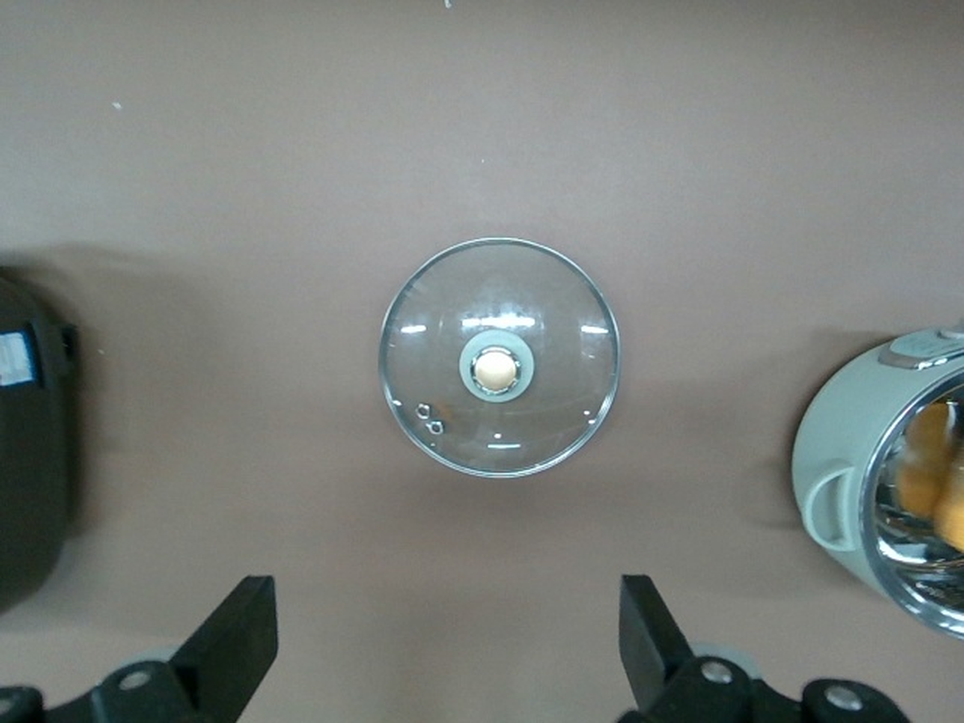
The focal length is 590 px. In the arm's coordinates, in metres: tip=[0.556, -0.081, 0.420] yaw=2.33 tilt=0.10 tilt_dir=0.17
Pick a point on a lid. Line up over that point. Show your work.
Lid: at (500, 357)
Where the gripper would land: (499, 362)
Error right in the picture ≈ 0.001 m
Error up in the picture ≈ 0.004 m
Picture right, in the arm's axes = (cos(yaw), sin(yaw)) = (cos(2.33), sin(2.33)) = (-0.688, 0.725)
Picture up, in the arm's axes = (-sin(yaw), cos(yaw)) = (-0.725, -0.688)
Move = error right × picture right + error up × picture up = 0.001 × (-0.688, 0.725) + 0.004 × (-0.725, -0.688) = (-0.004, -0.002) m
New position = tip + move = (0.556, -0.081) + (-0.004, -0.002) = (0.552, -0.083) m
Distance to move = √((-0.004)² + (-0.002)²) = 0.004 m
Already lined up (within 0.02 m)? 0.004 < 0.02, so yes
